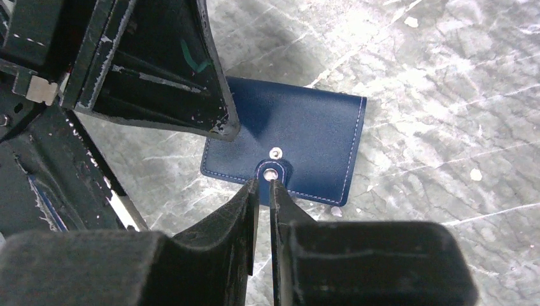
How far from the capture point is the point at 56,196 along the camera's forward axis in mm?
244

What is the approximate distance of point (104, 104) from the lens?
0.114 m

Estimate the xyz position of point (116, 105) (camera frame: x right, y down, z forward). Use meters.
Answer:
(-0.068, -0.020, 0.119)

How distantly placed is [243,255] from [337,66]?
0.150 metres

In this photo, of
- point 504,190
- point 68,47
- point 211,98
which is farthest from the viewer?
point 504,190

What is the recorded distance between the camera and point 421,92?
0.188 m

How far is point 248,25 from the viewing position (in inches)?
8.34

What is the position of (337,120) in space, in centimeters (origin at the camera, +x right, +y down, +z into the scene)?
(4.2, -2.1, 18.4)

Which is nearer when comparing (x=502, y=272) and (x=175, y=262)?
(x=175, y=262)

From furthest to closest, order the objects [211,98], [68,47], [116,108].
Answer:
[211,98] → [116,108] → [68,47]

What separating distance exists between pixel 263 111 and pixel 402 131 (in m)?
0.097

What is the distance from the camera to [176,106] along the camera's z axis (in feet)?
0.452

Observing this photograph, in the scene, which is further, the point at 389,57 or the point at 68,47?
the point at 389,57

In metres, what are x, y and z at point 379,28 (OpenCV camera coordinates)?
(0.073, -0.087, 0.193)

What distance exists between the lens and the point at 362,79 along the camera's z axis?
0.196 meters

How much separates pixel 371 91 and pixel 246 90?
8.9 cm

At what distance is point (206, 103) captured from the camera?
0.471 feet

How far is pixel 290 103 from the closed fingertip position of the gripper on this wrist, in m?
0.069

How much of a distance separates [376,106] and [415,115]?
0.026 meters

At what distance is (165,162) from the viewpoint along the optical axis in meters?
0.226

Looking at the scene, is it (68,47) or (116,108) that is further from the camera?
(116,108)

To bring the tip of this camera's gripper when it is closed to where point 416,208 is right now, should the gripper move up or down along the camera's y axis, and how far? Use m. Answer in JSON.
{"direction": "down", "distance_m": 0.020}

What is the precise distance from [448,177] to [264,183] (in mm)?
124

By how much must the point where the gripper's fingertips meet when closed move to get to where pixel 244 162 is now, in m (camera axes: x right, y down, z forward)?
(-0.015, -0.011, 0.042)

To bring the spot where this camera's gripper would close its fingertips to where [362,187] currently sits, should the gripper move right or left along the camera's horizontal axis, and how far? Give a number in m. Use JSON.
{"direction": "right", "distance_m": 0.068}

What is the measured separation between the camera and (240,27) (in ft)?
0.699

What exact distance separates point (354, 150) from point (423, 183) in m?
0.056
